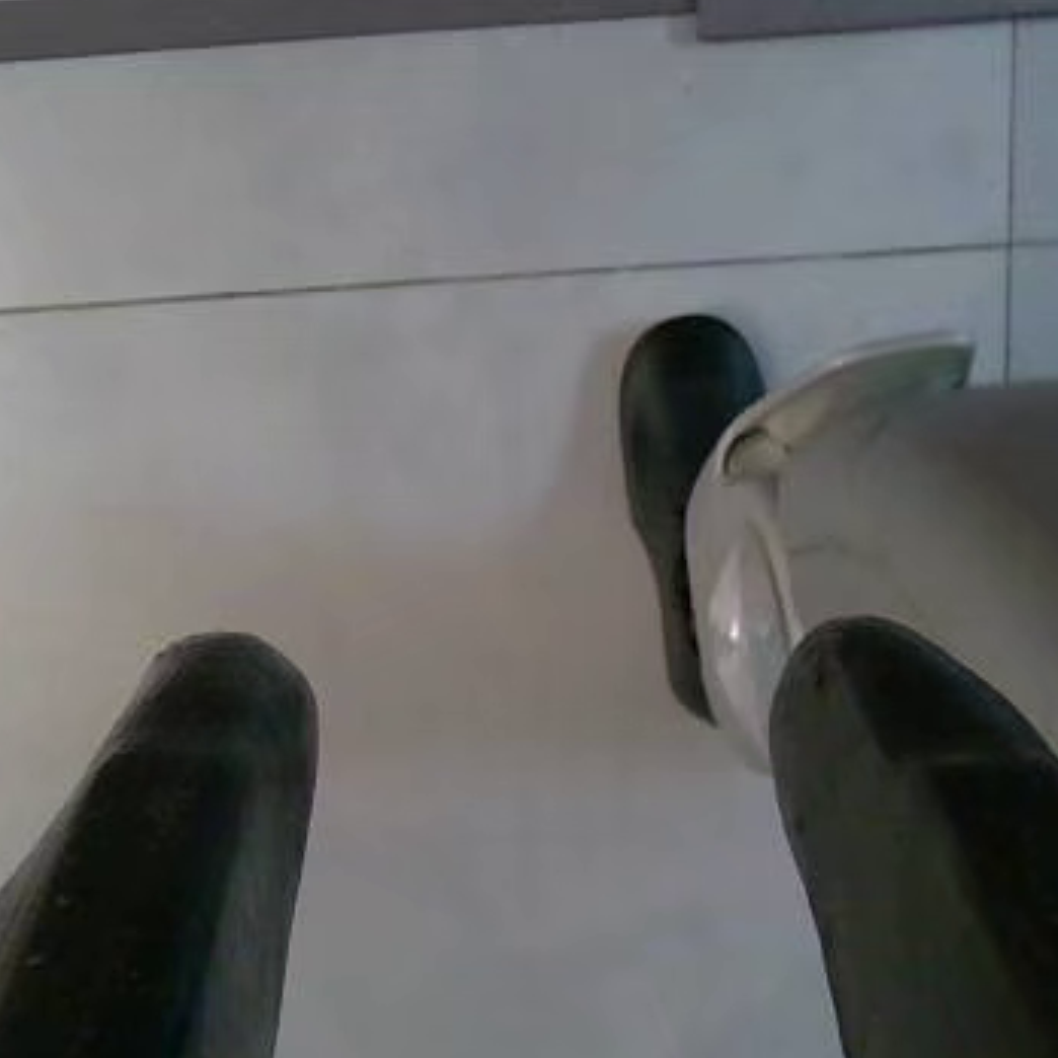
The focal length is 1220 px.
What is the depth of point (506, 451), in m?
0.583
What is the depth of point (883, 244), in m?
0.560
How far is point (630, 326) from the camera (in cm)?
57.1
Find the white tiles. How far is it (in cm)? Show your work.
Pixel: (244, 205)
Endpoints: (384, 41), (400, 278)
Apparent span = √((400 − 384)² + (278 − 41)²) = 238 px
Physical span ≈ 10.4 cm
Depth = focal length × physical span / apparent span = 1220 × 10.4 / 238 = 53.3 cm
